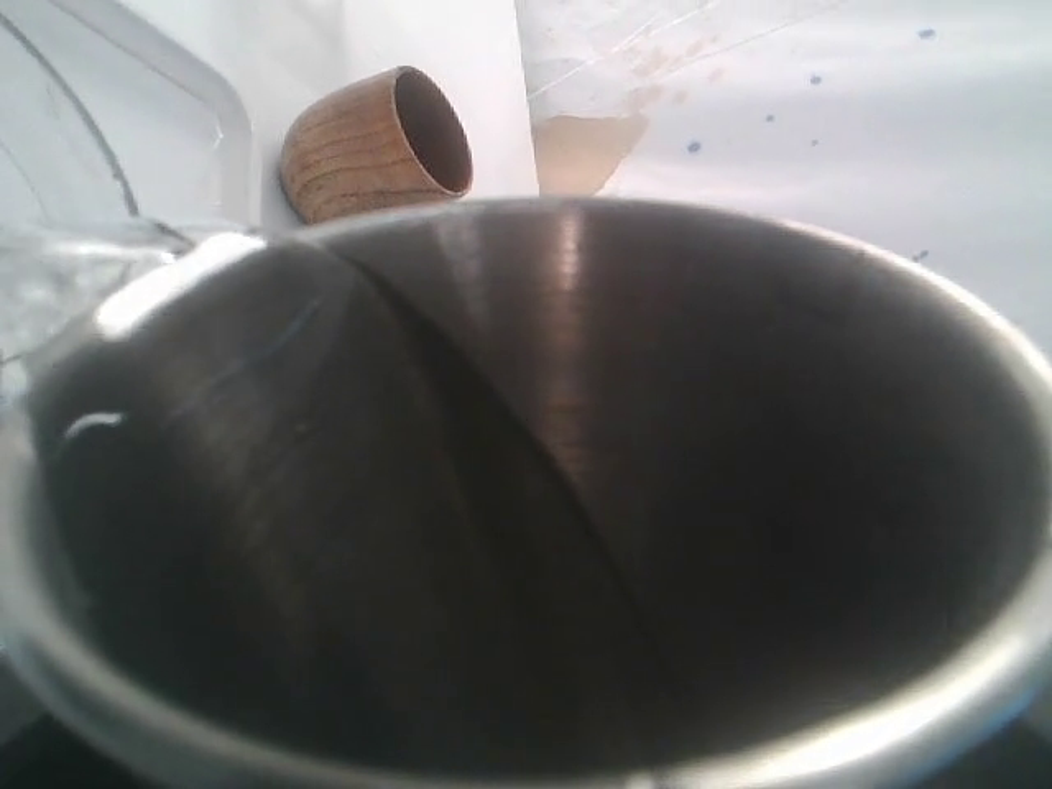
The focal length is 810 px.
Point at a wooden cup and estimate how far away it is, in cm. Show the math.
Pixel: (382, 143)
Edge pixels: (282, 158), (460, 127)
Apparent size = √((460 − 282)² + (158 − 127)²) = 181 px
Real size ≈ 10.0 cm
Depth = focal length × real size / apparent size = 810 × 10.0 / 181 = 44.8 cm
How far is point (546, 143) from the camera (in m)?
0.88
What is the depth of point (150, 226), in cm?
34.5
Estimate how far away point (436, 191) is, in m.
0.42
